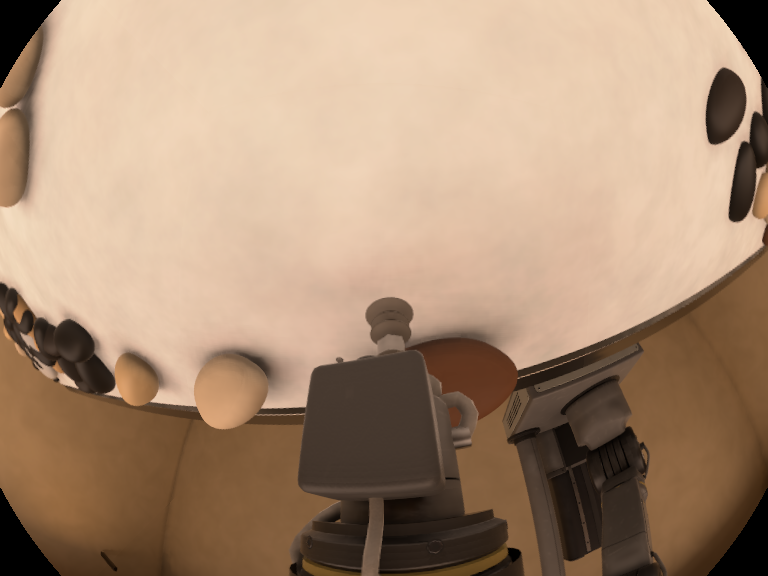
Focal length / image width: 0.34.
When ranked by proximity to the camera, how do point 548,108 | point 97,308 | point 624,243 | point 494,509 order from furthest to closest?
point 494,509 → point 97,308 → point 624,243 → point 548,108

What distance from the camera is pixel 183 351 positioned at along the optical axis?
0.21 meters

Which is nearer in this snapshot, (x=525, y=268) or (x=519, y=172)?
(x=519, y=172)

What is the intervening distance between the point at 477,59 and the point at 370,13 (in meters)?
0.05

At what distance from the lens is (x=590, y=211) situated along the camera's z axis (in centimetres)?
13.3

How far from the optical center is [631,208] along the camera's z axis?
12.8 centimetres

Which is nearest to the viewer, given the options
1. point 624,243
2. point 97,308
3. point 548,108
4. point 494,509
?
point 548,108

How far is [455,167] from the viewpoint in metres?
0.12

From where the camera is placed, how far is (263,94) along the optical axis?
3.60 inches

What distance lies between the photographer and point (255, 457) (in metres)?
2.04

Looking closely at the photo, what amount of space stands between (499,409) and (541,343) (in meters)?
2.14

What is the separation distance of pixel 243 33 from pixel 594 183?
21.7 centimetres

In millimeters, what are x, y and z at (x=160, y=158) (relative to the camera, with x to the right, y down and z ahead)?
(-133, -77, 101)

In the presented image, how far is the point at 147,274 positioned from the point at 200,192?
0.338 ft

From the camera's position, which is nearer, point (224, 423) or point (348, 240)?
point (348, 240)

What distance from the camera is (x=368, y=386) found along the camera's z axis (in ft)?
0.20

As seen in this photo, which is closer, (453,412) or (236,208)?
(236,208)

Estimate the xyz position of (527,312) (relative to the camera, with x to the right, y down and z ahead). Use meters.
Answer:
(0.117, 0.020, 0.190)

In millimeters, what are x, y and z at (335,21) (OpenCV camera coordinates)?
(-22, -119, 71)

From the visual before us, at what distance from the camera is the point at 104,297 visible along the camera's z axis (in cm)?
16.4

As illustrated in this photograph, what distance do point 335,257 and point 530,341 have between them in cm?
19.1

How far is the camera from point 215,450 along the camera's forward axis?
2.13 meters

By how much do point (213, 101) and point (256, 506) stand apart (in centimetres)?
284.5
